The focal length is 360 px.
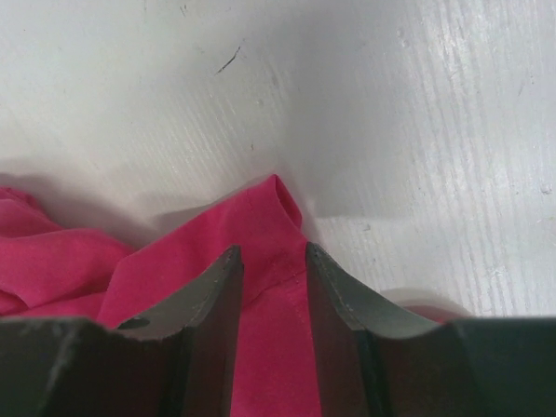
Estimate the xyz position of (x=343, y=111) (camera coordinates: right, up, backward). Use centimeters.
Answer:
(2.5, 3.8, -14.3)

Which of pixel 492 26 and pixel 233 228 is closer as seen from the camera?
pixel 492 26

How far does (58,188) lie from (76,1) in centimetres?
9.3

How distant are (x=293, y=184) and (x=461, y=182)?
0.221 ft

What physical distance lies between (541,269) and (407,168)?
0.242 ft

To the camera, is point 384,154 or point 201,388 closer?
point 201,388

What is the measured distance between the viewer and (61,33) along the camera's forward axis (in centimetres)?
15.8

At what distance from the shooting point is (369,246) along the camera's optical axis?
0.168 metres

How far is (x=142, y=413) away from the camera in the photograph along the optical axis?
0.152 feet

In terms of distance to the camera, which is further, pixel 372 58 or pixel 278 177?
pixel 278 177

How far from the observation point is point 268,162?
160 millimetres

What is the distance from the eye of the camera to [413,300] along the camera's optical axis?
17.7 centimetres

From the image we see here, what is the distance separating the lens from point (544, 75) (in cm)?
12.4

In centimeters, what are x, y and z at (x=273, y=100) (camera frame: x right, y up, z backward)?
(-0.2, 4.4, -14.7)

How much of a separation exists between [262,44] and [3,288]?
0.169 metres

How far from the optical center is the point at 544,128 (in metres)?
0.131

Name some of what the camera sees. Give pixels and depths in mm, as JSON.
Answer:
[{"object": "shirt", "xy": [257, 222], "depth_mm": 159}]

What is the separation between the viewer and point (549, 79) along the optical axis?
124 millimetres
